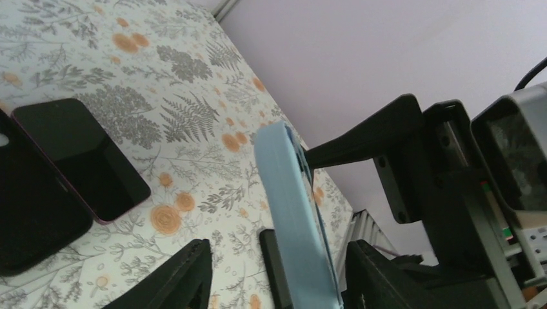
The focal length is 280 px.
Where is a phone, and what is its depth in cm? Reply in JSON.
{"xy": [57, 123], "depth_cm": 29.4}
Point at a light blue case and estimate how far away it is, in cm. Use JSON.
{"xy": [312, 281], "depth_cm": 7.9}
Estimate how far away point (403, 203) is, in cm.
18.4
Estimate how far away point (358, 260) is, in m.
0.077
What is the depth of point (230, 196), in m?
0.445
